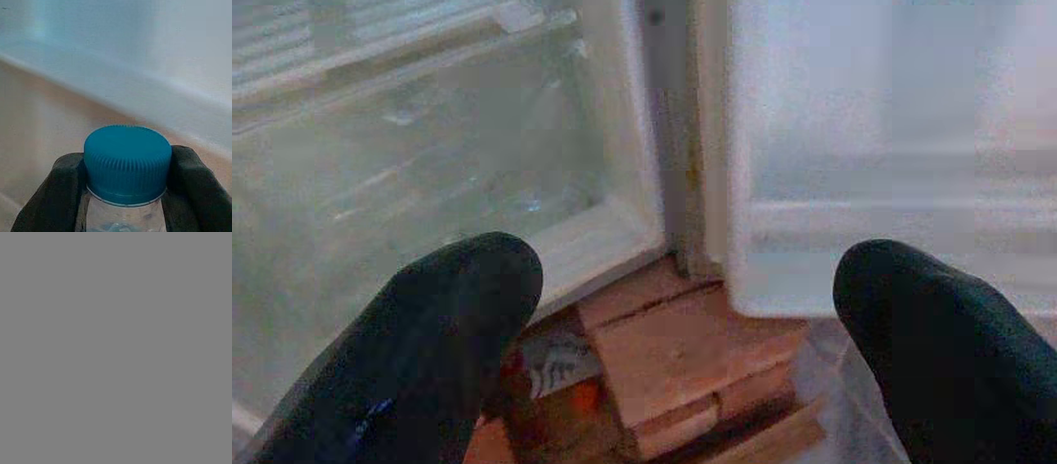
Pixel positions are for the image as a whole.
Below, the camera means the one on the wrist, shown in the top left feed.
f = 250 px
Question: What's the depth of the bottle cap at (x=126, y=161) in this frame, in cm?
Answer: The distance from the camera to the bottle cap at (x=126, y=161) is 7.6 cm.

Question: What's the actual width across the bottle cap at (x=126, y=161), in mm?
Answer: The real width of the bottle cap at (x=126, y=161) is roughly 27 mm.

